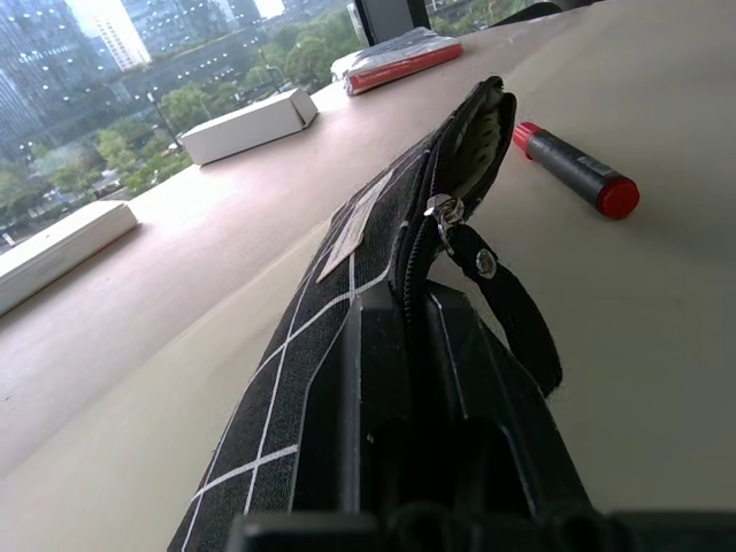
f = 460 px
Operator: Not the pixel distance, the real one: how far is the point at (403, 238) from the point at (553, 175)?
Robot: 14.3 centimetres
Operator: Guess how far the point at (372, 368) is from the lens.
Robot: 6.5 centimetres
Operator: Is the point at (384, 323) further away from the camera than the point at (553, 175)?
Robot: nope
Operator: Please estimate how far the point at (445, 359) lies from the point at (384, 323).
Robot: 1.1 centimetres
Operator: Does the point at (138, 393) appear deeper in the image than the point at (524, 133)?
Robot: nope
